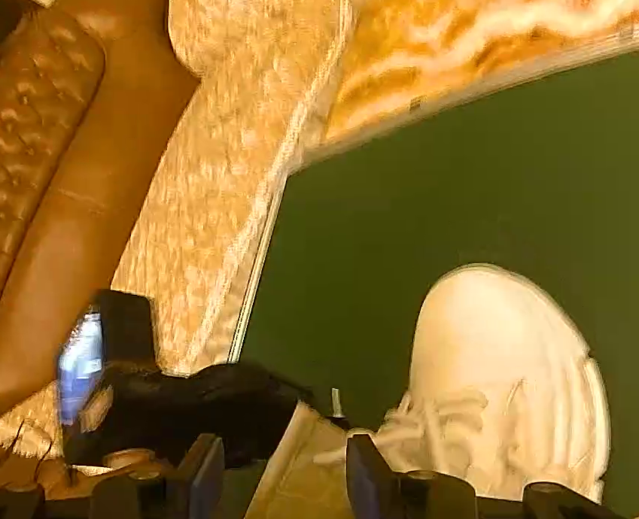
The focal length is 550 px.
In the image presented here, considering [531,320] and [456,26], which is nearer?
[531,320]

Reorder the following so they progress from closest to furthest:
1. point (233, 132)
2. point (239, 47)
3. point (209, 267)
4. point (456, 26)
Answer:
1. point (456, 26)
2. point (209, 267)
3. point (233, 132)
4. point (239, 47)

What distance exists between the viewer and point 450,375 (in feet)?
0.96

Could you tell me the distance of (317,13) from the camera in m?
1.16

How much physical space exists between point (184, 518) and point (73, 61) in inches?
64.82

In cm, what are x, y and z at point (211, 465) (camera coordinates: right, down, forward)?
(-2.2, 4.2, 10.8)

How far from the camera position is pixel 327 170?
629 mm

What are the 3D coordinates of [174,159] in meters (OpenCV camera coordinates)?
(-0.353, -0.252, 1.337)

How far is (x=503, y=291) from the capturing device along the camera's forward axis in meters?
0.32

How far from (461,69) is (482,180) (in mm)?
168

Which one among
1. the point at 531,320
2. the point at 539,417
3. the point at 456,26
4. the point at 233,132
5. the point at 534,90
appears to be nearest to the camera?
the point at 539,417

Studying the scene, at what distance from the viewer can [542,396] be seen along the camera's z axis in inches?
10.70

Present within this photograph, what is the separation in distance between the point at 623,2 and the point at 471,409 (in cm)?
41.5

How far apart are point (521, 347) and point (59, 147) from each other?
140.8 centimetres

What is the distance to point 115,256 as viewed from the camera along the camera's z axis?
134.4 cm

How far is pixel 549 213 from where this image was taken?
0.39 meters

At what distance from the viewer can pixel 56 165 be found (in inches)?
54.32

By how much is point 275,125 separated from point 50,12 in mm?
1025

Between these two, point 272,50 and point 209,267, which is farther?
point 272,50

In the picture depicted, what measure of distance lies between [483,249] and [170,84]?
4.221 feet

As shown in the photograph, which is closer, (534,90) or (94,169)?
(534,90)

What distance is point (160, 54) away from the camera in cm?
149.5

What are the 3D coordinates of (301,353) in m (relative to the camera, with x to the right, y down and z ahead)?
(-0.017, 0.089, 0.526)
